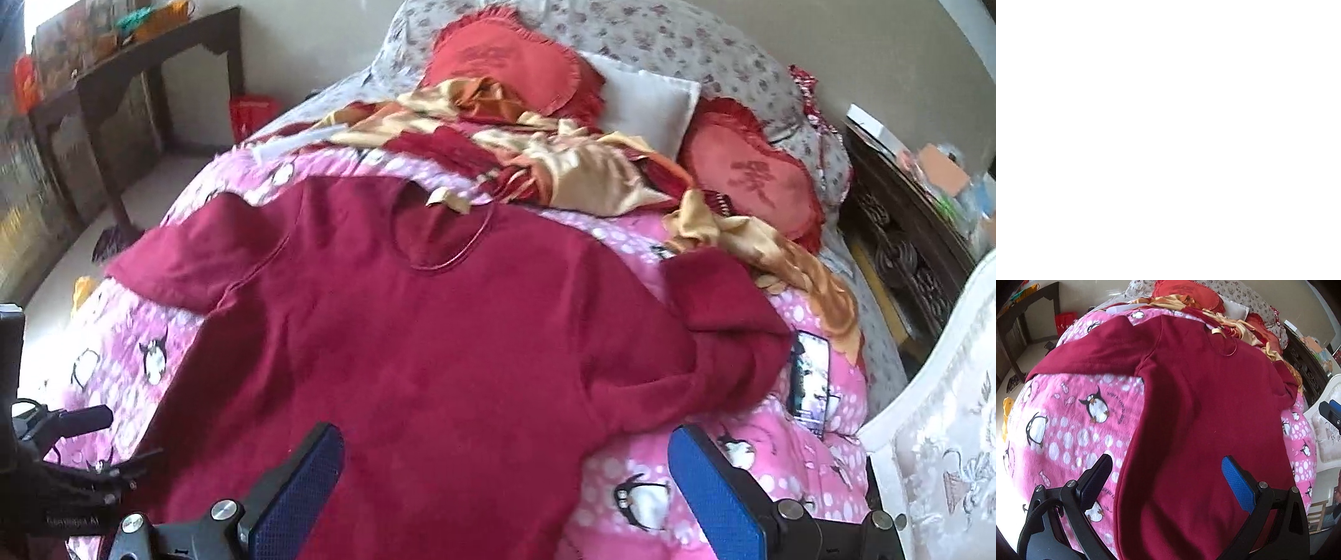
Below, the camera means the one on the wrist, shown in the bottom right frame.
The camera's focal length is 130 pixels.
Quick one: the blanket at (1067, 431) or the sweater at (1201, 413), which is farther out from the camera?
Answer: The sweater.
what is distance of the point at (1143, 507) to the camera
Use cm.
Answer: 13.9 cm.
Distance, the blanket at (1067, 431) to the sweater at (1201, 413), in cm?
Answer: 21.0 cm.
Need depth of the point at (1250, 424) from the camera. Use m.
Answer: 0.235 m.
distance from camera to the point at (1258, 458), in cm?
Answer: 20.6 cm.
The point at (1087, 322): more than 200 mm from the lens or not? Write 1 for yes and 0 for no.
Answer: 1
